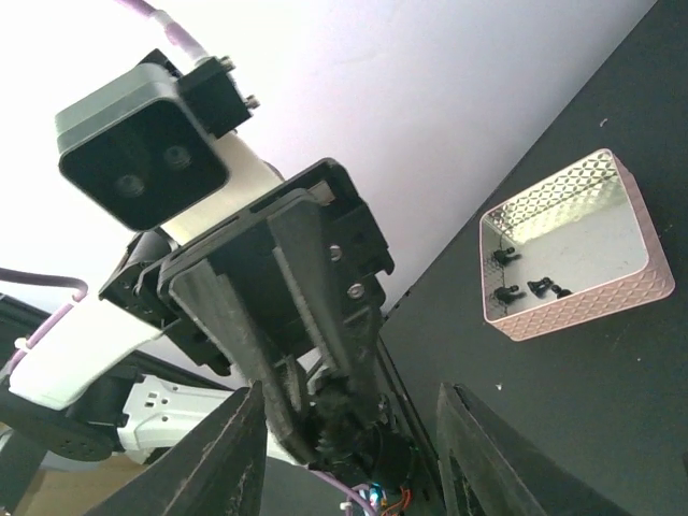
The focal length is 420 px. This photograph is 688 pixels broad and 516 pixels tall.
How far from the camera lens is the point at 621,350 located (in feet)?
1.262

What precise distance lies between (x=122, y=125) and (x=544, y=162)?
0.598 metres

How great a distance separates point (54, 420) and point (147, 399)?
80 millimetres

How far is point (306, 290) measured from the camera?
0.135 m

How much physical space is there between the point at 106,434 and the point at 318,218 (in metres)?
0.383

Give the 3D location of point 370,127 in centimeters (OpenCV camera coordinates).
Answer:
(4.8, -20.5, 65.3)

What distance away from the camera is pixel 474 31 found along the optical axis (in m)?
0.620

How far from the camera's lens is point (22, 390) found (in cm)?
36.2

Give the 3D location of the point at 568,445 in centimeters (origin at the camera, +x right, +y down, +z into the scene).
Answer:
(20.9, 17.0, 38.0)

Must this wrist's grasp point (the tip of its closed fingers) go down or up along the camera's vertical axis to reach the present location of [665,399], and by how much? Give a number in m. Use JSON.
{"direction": "down", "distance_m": 0.081}

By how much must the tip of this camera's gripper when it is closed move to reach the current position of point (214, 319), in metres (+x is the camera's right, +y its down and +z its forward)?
(-0.045, -0.013, 0.045)

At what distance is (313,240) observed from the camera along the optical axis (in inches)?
5.75

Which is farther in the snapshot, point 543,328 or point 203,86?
point 543,328

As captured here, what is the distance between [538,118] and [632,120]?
0.681ft

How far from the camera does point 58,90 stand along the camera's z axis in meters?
0.559

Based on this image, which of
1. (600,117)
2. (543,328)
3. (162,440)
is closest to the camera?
(162,440)

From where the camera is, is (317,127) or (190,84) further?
(317,127)

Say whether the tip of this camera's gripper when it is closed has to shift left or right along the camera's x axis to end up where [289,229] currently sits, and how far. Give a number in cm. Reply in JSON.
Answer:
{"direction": "left", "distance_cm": 2.1}

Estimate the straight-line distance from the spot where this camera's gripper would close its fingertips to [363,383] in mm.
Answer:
24

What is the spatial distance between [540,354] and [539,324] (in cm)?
3.4

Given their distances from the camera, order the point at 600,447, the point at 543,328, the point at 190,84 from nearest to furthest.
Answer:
the point at 190,84 → the point at 600,447 → the point at 543,328

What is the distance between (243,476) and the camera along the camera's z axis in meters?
0.077

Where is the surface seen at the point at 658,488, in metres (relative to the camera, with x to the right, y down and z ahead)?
(0.241, 0.173, 0.315)

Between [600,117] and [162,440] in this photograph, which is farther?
[600,117]

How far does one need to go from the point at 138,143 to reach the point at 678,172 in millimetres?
508

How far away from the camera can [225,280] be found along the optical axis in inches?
5.84

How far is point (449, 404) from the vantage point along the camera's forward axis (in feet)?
0.278
